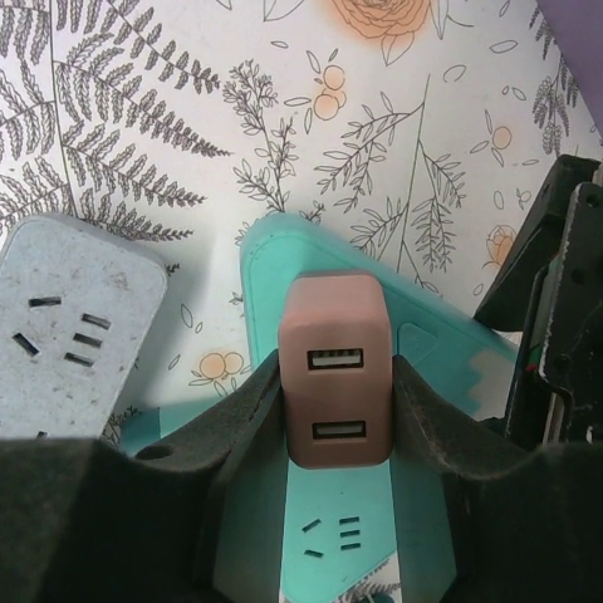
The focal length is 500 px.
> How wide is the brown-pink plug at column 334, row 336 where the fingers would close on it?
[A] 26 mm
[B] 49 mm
A
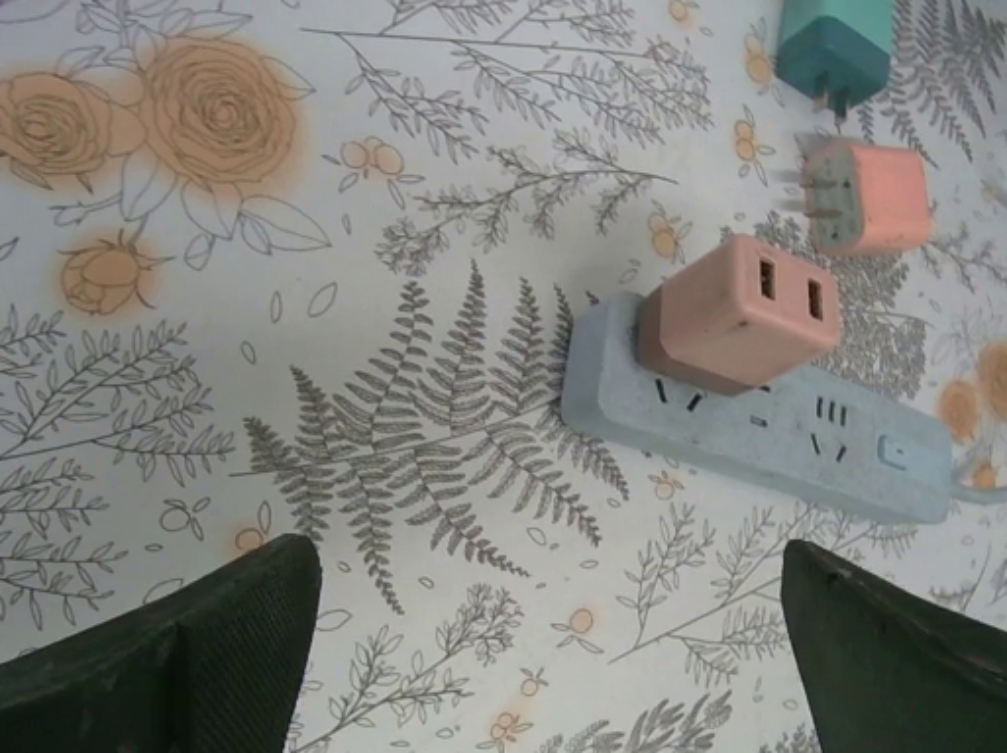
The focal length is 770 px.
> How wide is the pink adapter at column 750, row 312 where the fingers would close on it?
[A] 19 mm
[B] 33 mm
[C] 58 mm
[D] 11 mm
C
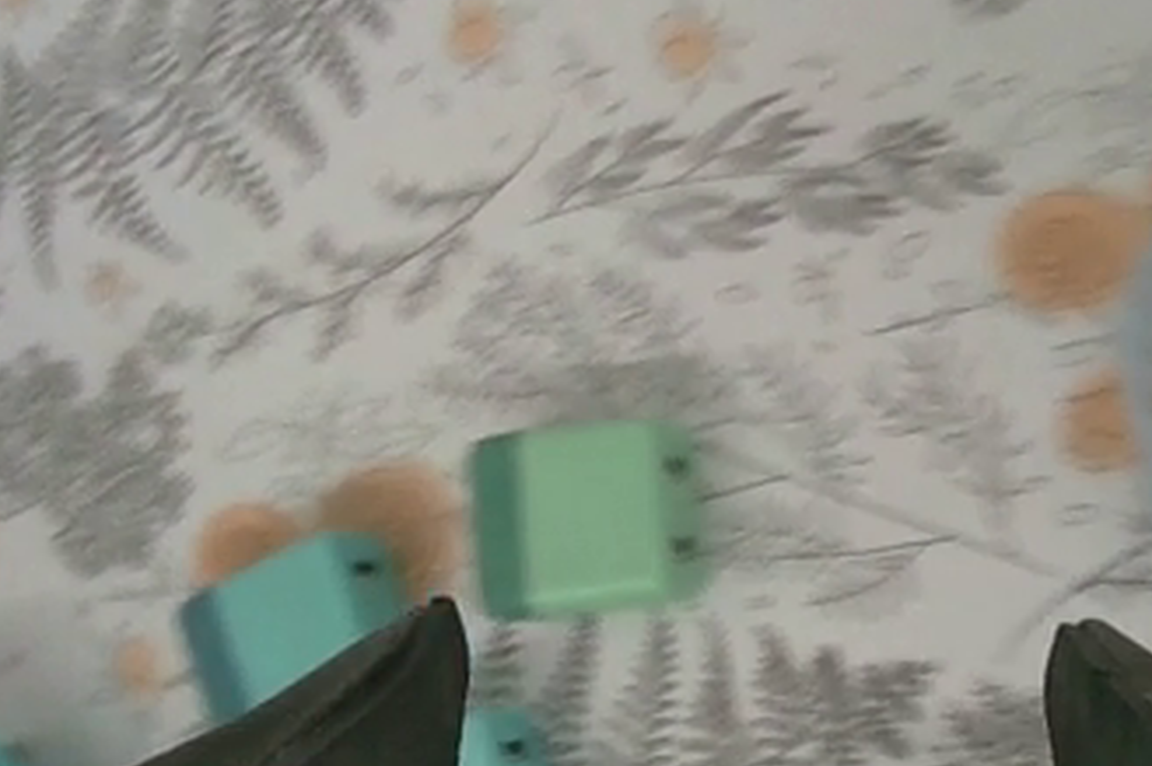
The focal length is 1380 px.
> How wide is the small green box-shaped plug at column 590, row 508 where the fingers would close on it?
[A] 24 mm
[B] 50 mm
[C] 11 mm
B
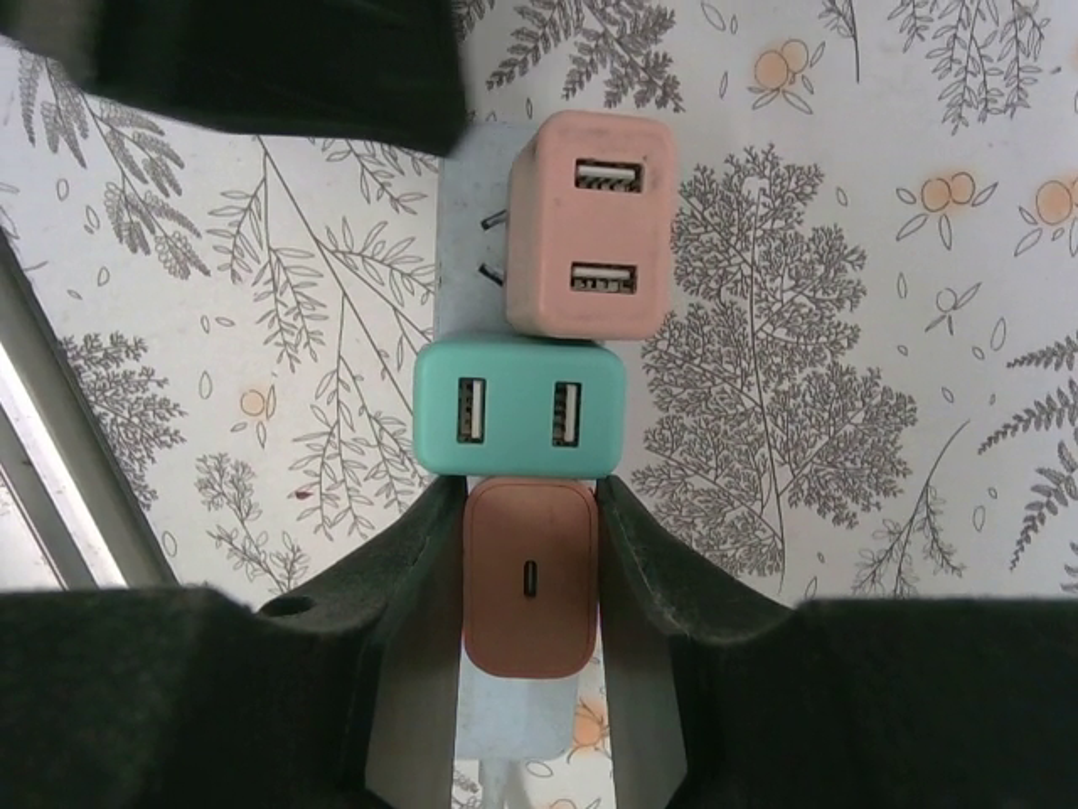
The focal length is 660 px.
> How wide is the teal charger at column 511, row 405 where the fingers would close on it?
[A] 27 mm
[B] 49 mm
A
